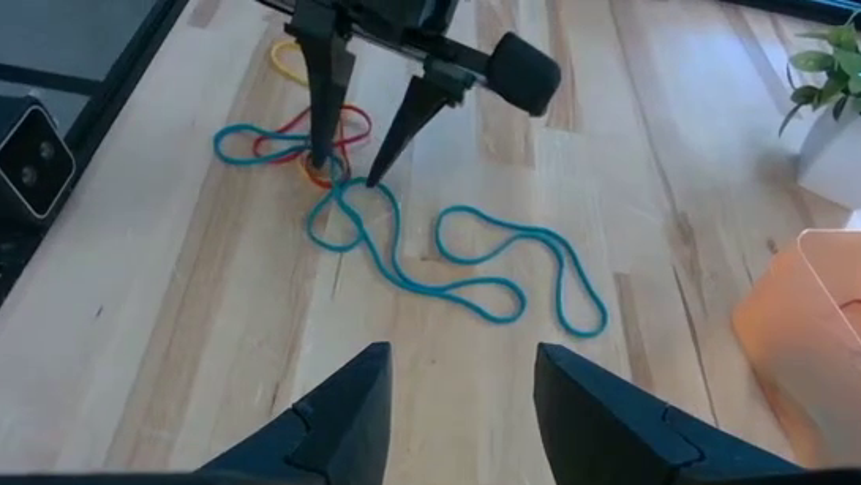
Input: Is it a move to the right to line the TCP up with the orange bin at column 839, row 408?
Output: yes
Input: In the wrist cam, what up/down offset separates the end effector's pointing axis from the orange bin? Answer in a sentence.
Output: In the wrist camera image, the vertical offset of the orange bin from the gripper's pointing line is 3.4 inches down.
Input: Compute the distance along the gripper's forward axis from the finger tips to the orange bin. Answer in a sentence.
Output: The gripper's remaining advance to be level with the orange bin is 4.3 inches.
